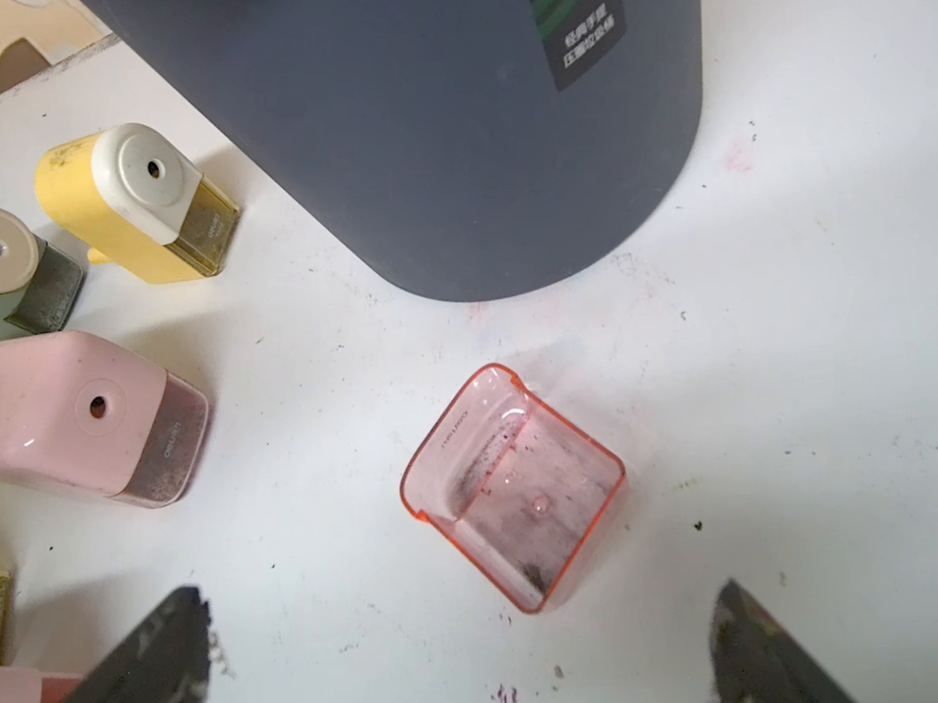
<question>How far does the pink translucent tray at (510, 482) sit from the gripper fingertips?</question>
<answer>About 0.124 meters straight-line.</answer>
